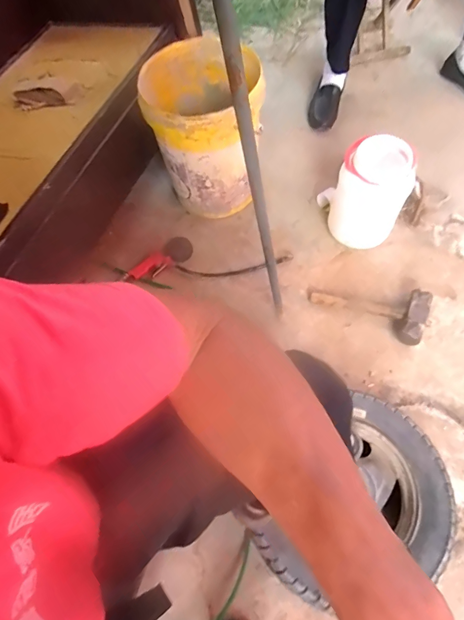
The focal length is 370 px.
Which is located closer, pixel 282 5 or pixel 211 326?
pixel 211 326

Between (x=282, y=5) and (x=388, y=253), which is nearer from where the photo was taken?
(x=388, y=253)

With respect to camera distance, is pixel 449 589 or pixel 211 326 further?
pixel 449 589

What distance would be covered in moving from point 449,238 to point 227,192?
655 mm

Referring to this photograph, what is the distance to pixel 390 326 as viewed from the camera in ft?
3.08

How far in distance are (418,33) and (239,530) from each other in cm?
197.3

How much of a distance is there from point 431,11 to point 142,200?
158.1cm

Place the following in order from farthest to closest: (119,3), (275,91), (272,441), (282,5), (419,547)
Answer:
(282,5) > (275,91) > (119,3) > (419,547) > (272,441)

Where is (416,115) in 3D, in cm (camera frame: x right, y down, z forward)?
(65.0, -68.3, 130.4)

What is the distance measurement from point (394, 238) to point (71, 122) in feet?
3.18

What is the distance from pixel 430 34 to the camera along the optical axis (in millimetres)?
1581

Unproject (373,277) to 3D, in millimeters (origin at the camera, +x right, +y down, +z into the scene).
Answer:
(404, -92, 1055)

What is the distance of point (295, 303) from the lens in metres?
1.02

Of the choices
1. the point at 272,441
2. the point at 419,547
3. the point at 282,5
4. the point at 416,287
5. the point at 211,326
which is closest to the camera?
the point at 272,441

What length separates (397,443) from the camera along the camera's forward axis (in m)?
0.75

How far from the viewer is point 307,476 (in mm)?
214

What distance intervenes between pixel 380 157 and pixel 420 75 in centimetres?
85.9

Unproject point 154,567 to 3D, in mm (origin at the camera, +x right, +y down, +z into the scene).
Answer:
(-161, 532, 767)

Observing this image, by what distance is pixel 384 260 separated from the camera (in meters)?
1.07

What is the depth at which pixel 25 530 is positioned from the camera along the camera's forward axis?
0.739 ft

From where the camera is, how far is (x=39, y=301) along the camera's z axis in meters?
0.20

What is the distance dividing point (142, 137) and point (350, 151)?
57.8 cm

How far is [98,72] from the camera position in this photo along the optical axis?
1.05 meters
